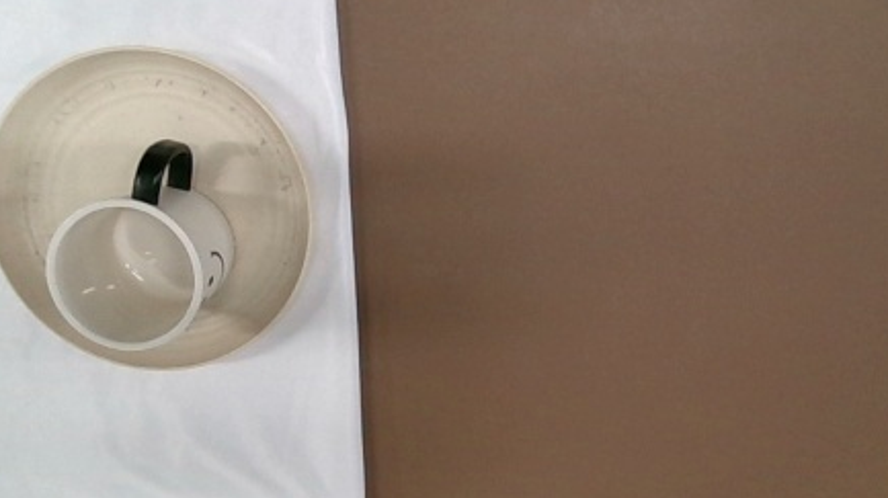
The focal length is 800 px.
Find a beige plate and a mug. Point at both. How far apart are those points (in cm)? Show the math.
Beige plate: pixel (68, 146), depth ≈ 55.2 cm
Mug: pixel (132, 269), depth ≈ 57.3 cm
Offset in the image plane ≈ 9.4 cm
Depth offset = 57.3 − 55.2 = 2.1 cm
Straight-line distance = √(offset in the image plane² + depth offset²) = √(9.4² + 2.1²) = 9.6 cm
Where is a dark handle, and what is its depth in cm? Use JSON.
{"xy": [169, 160], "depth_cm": 49.5}
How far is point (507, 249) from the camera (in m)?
0.582
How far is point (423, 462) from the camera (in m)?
0.620
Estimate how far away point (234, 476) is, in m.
0.613
